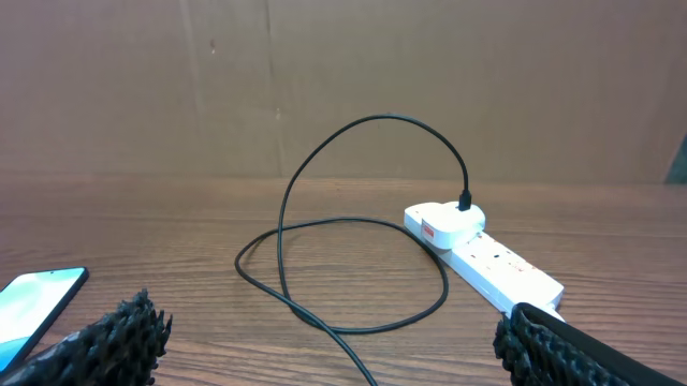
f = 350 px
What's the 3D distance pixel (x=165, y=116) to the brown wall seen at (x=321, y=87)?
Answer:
I get 29.1 centimeters.
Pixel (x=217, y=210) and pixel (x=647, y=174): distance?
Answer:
They're about 70.2 centimeters apart.
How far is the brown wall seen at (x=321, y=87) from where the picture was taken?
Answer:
The depth is 57.6 centimeters.
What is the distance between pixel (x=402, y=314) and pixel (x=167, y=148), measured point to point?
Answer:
Approximately 53.7 centimeters.
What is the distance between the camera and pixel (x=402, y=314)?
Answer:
About 33.4 centimeters from the camera.
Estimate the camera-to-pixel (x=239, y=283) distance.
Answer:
Close to 38.1 centimeters.
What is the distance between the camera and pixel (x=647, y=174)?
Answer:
Its depth is about 57.1 centimeters.
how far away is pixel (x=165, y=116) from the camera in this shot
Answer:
Depth: 62.7 centimeters.
